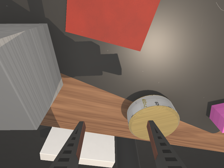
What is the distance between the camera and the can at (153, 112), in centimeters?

Looks like 18.8 centimeters.

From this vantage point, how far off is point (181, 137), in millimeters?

I'd estimate 284 millimeters.

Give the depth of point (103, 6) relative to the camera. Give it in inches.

That's 5.5 inches.

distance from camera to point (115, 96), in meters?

Somewhere near 0.217 meters.

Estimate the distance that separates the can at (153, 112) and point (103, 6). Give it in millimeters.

Best guess: 156 millimeters.

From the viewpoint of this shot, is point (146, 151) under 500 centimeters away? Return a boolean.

True

